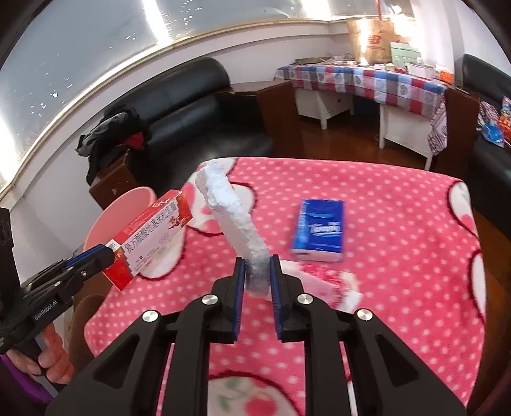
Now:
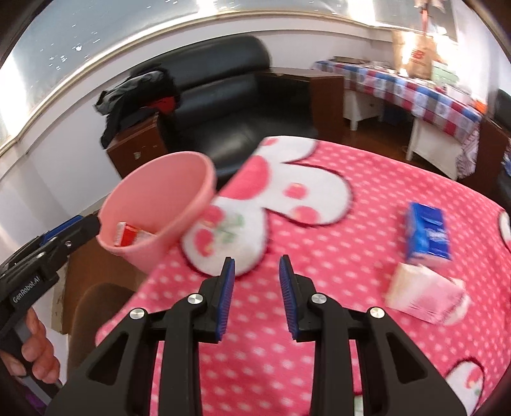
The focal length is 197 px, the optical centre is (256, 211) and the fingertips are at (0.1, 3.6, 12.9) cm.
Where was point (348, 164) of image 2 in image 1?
[259, 174]
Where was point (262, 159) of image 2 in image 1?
[190, 184]
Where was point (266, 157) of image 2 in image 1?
[194, 182]
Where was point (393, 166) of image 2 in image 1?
[302, 167]
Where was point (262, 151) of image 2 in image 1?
[192, 177]
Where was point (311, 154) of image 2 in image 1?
[230, 172]
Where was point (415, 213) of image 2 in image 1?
[303, 210]
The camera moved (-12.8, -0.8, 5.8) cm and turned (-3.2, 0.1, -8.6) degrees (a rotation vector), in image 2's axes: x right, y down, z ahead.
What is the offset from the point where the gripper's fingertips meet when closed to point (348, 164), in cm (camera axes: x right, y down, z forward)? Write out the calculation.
Match in image 1: (259, 174)
Lens distortion: too large to triangulate
Depth ~ 27.7 cm
Right of the camera ~ 14.4 cm
Down from the camera ~ -7.2 cm
From the fingertips = (right, down, depth) - fingertips = (14.4, -7.2, 27.7) - (0.1, 3.6, 12.9) = (14.3, -10.8, 14.8) cm
Between the fingers? no
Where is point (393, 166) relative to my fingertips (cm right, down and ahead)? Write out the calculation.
Match in image 1: (302, 167)
Lens distortion: too large to triangulate
Depth ~ 24.7 cm
Right of the camera ~ 21.4 cm
Down from the camera ~ -6.9 cm
From the fingertips = (right, down, depth) - fingertips = (21.4, -6.9, 24.7) - (0.1, 3.6, 12.9) = (21.3, -10.5, 11.8) cm
Between the fingers? no
